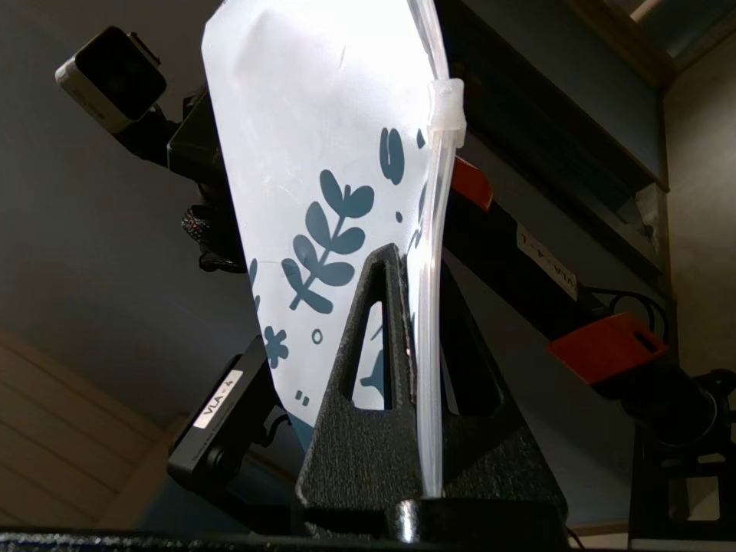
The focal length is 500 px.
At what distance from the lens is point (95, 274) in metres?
1.36

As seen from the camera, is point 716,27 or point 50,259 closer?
point 50,259

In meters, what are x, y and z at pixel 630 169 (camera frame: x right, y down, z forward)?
(0.970, -0.396, 1.849)

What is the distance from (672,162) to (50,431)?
2.63 metres

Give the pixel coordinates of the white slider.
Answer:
(445,111)

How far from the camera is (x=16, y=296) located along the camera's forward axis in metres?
1.65

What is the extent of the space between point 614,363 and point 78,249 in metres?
1.30

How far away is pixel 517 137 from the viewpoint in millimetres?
1572

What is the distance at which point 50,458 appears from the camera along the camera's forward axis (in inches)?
70.63

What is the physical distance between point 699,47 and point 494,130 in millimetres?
1582

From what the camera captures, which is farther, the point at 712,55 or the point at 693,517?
the point at 712,55

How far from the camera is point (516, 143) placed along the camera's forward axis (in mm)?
1527

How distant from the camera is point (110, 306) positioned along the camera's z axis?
1.46 meters

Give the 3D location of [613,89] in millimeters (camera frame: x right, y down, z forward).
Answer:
(1030, -783, 2096)

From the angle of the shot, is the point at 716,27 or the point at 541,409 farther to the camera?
the point at 716,27

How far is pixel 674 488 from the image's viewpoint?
0.61 meters

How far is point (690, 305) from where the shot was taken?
1489mm

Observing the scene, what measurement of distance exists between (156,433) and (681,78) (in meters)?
2.86
